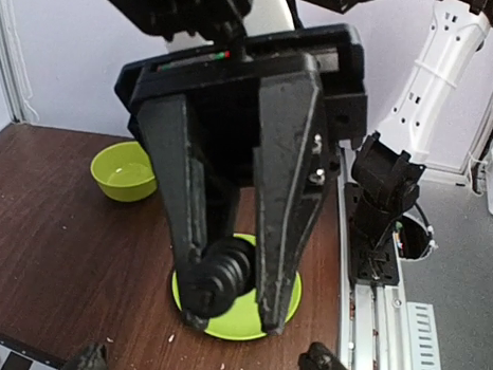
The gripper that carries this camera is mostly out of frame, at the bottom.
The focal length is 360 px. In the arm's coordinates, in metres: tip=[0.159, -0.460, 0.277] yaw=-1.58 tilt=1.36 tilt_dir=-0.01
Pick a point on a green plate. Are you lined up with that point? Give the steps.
Green plate: pixel (239, 325)
Where the gripper would land, going straight down: below the picture
Offset right in the picture ≈ 0.037 m
Offset up in the picture ≈ 0.157 m
Picture right, in the arm's axes = (cos(yaw), sin(yaw)) = (cos(-1.58), sin(-1.58)) = (-0.009, -1.000)
Picture up, in the arm's axes = (-sin(yaw), cos(yaw)) = (1.000, -0.009)
Move = offset right * picture right + offset up * picture up = 0.037 * (-0.009, -1.000) + 0.157 * (1.000, -0.009) = (0.157, -0.038) m
New position = tip + move = (0.159, -0.460) + (0.157, -0.038) = (0.316, -0.498) m
Distance to move = sqrt(0.157^2 + (-0.038)^2) = 0.162 m
Lined up (within 0.02 m)? 0.162 >= 0.02, so no
